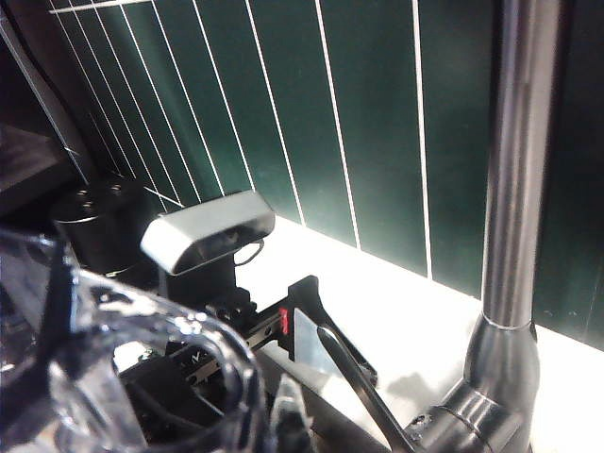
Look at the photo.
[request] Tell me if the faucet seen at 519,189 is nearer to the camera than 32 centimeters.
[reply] Yes.
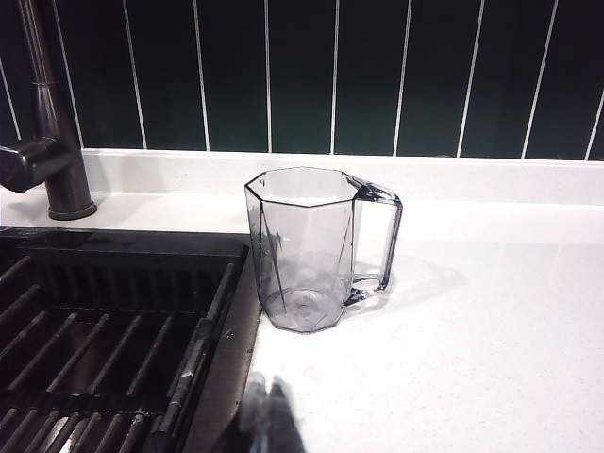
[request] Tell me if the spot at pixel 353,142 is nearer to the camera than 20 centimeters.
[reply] No.
